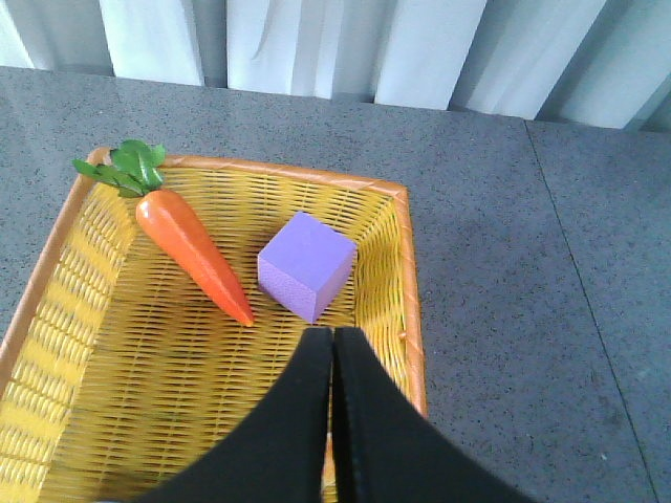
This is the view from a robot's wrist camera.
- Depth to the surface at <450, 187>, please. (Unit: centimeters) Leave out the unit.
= 59
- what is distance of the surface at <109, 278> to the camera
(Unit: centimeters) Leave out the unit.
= 44
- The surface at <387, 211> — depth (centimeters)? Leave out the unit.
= 48
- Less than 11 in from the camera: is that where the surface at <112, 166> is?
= No.
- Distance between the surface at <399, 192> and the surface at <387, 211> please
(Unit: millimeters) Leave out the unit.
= 22
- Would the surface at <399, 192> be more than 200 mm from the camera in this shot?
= Yes.
